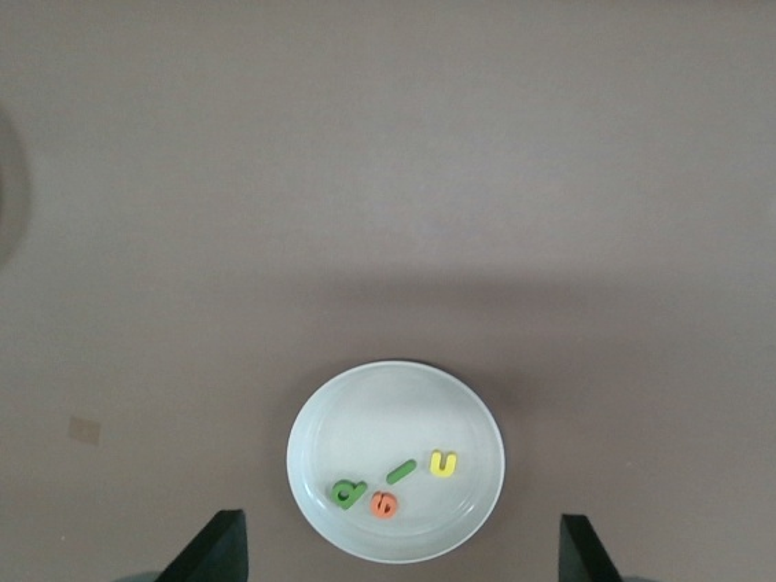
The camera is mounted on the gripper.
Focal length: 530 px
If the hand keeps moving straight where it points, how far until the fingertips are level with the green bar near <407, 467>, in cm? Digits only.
33.1
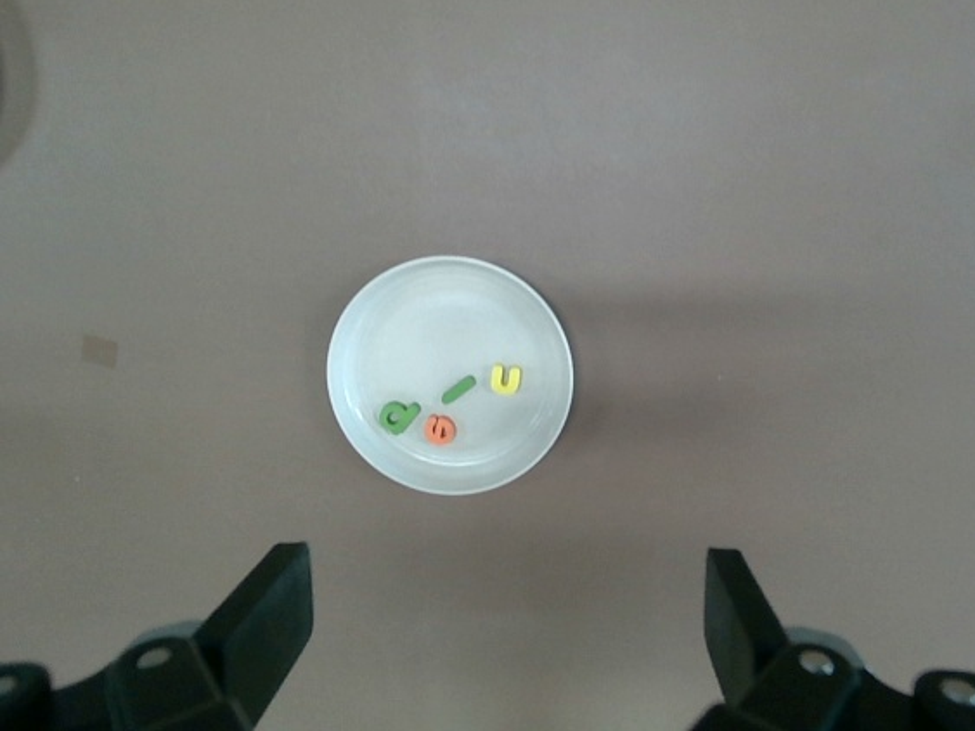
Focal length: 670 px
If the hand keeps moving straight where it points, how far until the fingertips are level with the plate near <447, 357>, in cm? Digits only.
39.6
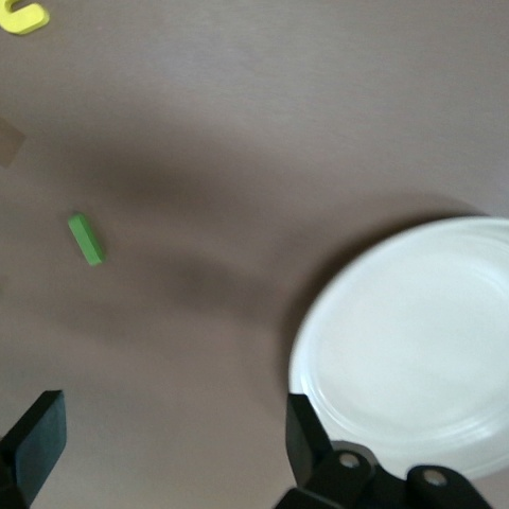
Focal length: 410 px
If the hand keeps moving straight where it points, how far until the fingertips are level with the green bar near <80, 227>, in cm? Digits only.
9.2
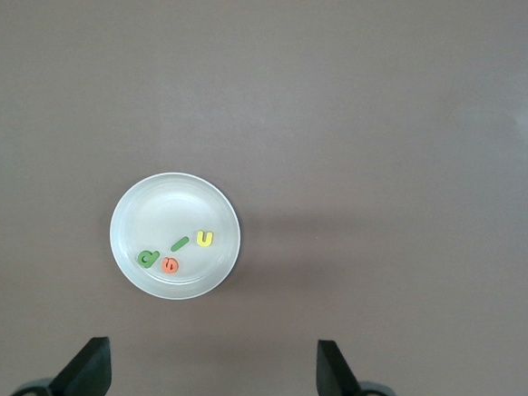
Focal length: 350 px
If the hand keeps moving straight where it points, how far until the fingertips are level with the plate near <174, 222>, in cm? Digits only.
39.3
